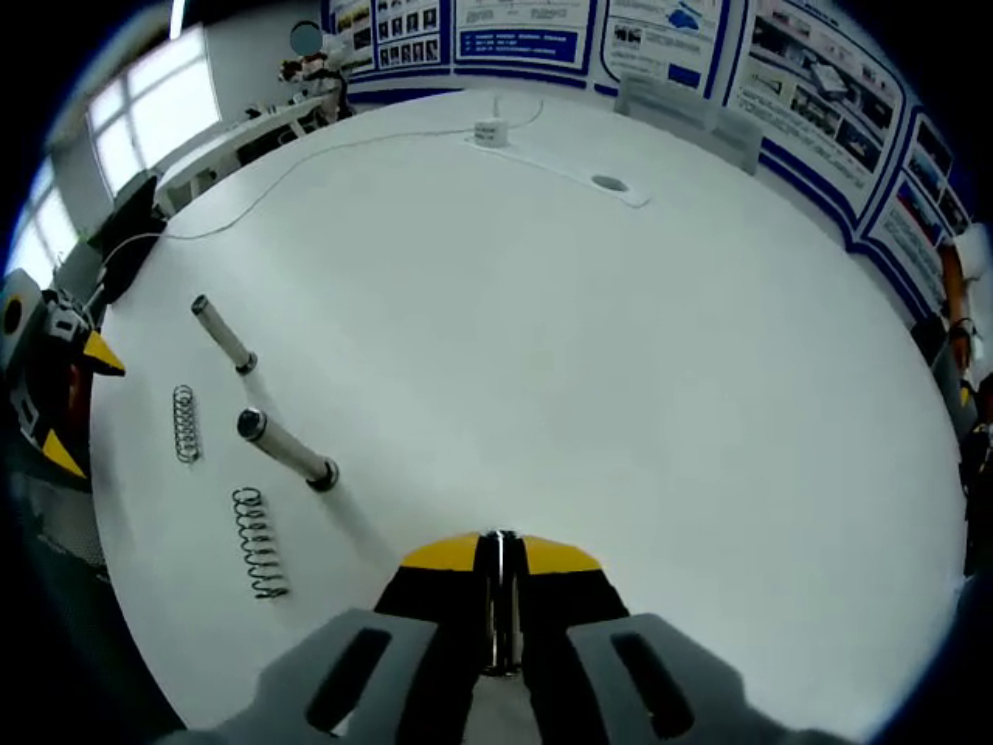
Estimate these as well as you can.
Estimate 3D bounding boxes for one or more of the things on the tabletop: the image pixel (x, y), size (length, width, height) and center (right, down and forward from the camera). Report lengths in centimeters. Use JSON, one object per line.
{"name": "metal rod", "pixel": [255, 426], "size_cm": [1.5, 1.1, 5.9], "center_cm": [-7.7, 3.1, 10.5]}

